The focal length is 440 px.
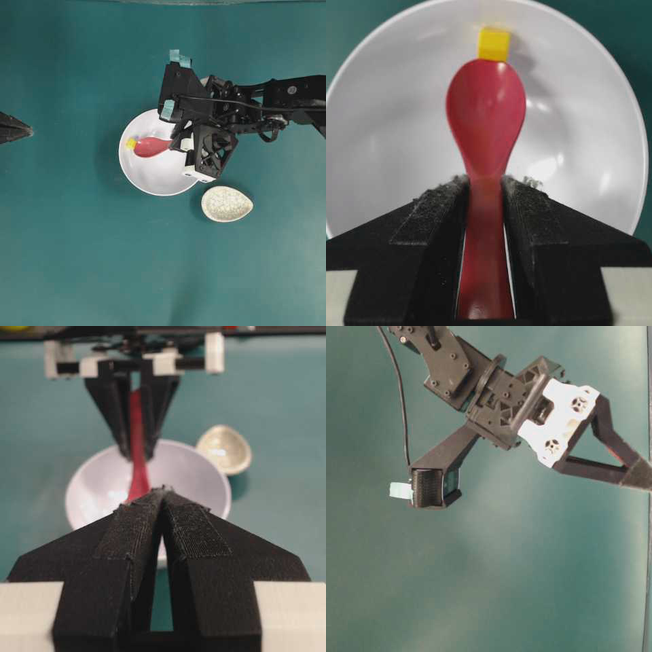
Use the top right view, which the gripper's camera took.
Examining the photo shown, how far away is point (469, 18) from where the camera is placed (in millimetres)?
214

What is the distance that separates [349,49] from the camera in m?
0.276

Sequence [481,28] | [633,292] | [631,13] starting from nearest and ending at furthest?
[633,292]
[481,28]
[631,13]

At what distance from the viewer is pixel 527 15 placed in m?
0.203

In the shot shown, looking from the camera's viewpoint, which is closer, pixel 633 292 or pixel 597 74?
pixel 633 292

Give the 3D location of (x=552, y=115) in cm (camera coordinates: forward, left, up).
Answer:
(24.3, -3.4, 2.6)

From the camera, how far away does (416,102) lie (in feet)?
0.793

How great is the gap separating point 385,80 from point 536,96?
0.265ft

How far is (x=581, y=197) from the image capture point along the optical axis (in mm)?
230

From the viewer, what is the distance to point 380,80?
223 mm

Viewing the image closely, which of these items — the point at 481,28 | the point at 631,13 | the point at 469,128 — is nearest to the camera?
the point at 469,128

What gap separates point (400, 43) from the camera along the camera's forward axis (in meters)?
0.214

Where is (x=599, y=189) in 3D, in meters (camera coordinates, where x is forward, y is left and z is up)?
(0.221, -0.055, -0.013)

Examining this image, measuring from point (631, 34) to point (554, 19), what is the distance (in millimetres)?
86

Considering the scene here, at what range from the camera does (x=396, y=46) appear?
0.704ft

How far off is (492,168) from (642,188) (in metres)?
0.067

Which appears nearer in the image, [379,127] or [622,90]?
[622,90]

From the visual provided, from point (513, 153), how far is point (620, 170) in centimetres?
6.5

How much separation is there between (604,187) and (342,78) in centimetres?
13.6

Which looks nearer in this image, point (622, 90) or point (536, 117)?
point (622, 90)

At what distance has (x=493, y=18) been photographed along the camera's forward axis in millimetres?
213

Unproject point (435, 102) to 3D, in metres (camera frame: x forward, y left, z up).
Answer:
(0.246, 0.030, 0.033)
